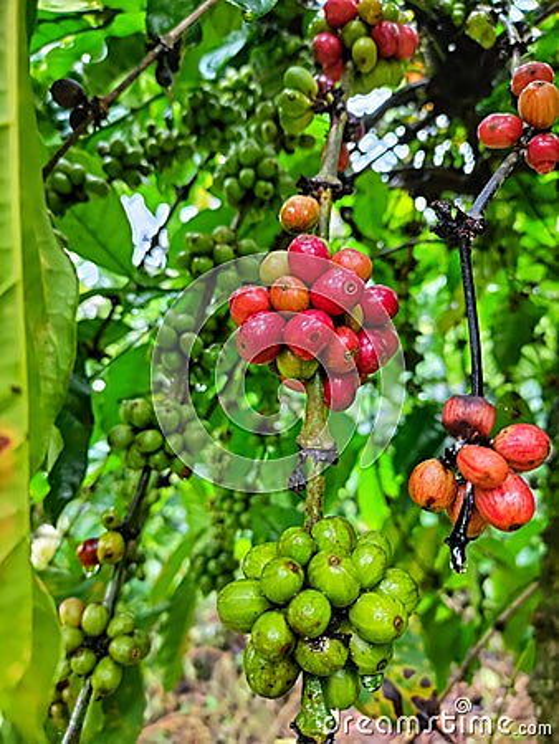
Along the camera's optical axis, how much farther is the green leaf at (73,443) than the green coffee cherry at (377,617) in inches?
It's 7.2 inches farther away.
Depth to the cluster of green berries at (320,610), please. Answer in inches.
11.5 inches.
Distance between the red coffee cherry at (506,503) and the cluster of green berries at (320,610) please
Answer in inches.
About 2.0 inches, straight-line.
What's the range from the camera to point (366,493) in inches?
Approximately 27.8 inches.
